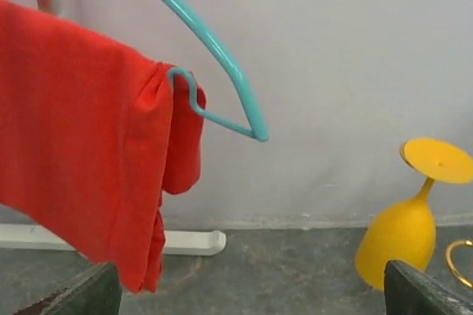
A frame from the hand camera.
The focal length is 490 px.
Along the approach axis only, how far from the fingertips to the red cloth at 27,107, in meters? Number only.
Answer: 0.236
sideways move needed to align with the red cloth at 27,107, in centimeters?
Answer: left by 18.5
